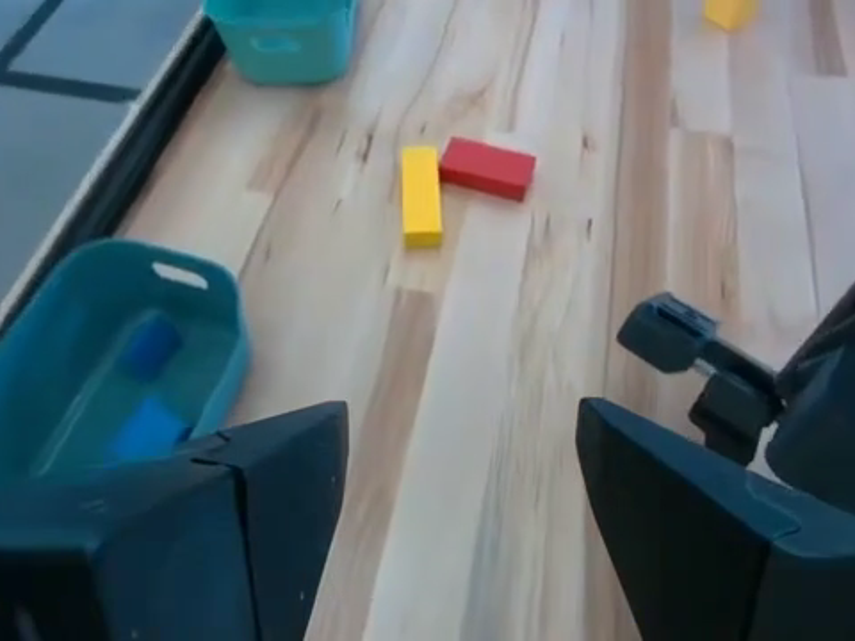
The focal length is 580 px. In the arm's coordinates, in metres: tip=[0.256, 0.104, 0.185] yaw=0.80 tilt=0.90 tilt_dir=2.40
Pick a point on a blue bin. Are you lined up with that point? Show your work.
Blue bin: at (82, 385)
Spot straight below the gripper: (444, 580)
Gap right in the image: about -0.199 m
Gap up in the image: about 0.099 m
Image right, in the arm's axes = (cos(yaw), sin(yaw)) = (cos(0.80), sin(0.80)) = (0.697, 0.717)
Image up, in the arm's axes = (-sin(yaw), cos(yaw)) = (-0.717, 0.697)
Move = gap right * image right + gap up * image up = -0.199 * (0.697, 0.717) + 0.099 * (-0.717, 0.697) = (-0.210, -0.074) m
New position = tip + move = (0.256, 0.104) + (-0.210, -0.074) = (0.046, 0.030) m
Length of the move = sqrt((-0.210)^2 + (-0.074)^2) = 0.223 m
Lined up (within 0.02 m)? 0.223 >= 0.02, so no
